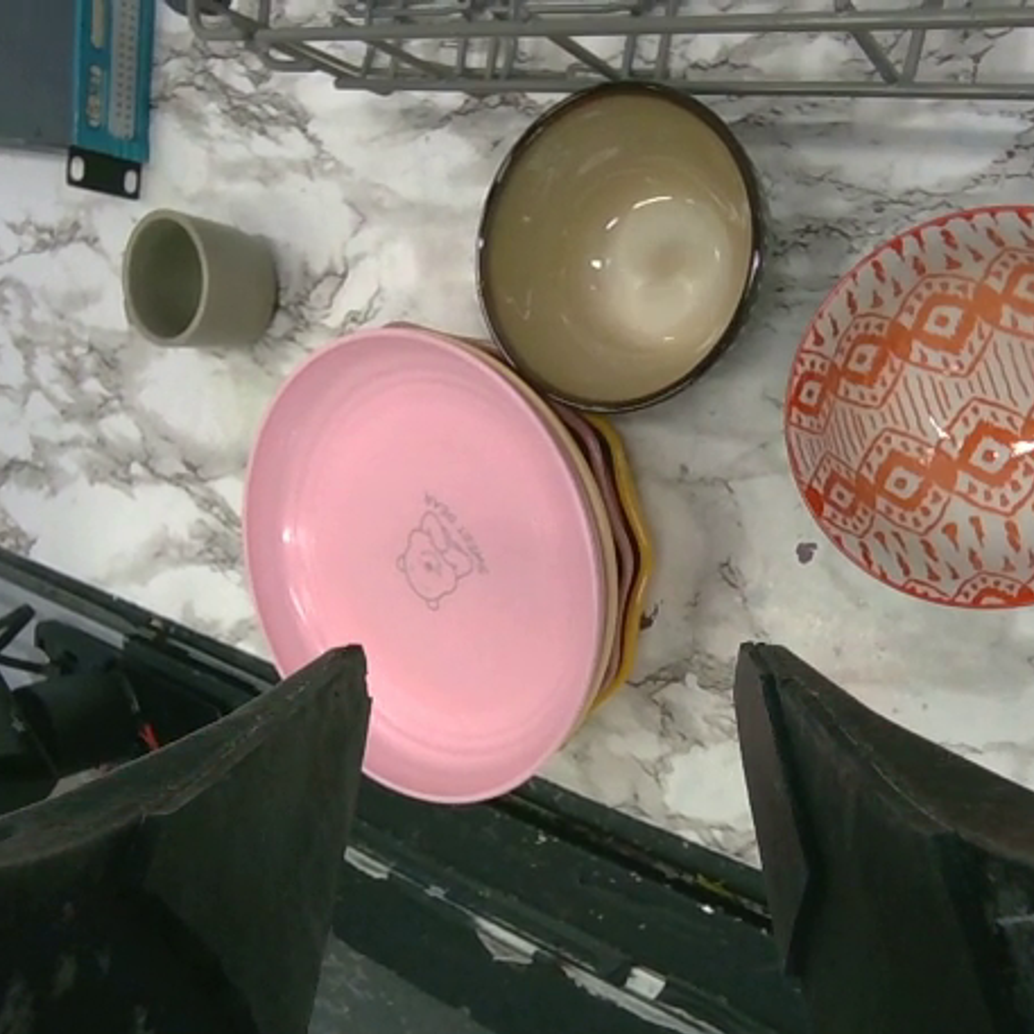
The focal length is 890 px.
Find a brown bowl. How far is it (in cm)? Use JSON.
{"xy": [621, 231], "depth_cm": 35.6}
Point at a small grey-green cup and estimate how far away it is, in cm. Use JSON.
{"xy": [173, 299], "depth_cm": 46.9}
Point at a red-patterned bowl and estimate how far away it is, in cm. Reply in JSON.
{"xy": [998, 406], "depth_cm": 30.2}
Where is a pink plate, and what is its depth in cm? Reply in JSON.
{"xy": [419, 532], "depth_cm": 38.9}
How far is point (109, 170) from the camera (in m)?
0.496
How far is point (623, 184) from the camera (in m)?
0.342
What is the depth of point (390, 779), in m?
0.393
